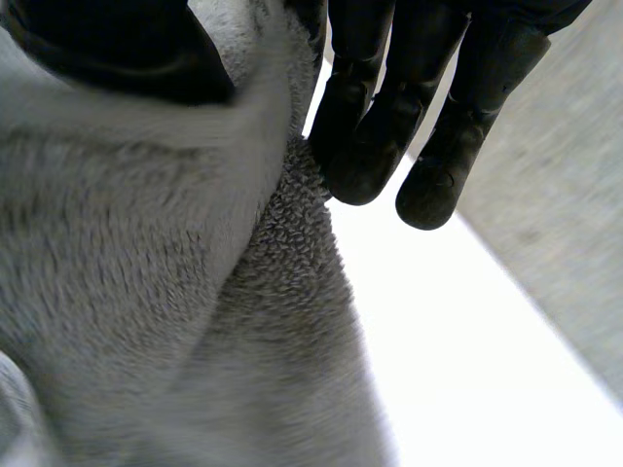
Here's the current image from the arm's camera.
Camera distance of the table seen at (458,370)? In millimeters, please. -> Somewhere near 477 millimeters.
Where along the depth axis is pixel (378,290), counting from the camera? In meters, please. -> Pixel (378,290) sits about 0.488 meters away.
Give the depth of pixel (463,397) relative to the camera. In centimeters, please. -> 45.8 centimeters from the camera.
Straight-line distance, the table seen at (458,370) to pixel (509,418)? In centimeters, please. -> I'd say 8.8 centimeters.
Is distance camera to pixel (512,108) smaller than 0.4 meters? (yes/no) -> No
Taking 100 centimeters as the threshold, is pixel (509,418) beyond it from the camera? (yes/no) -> No
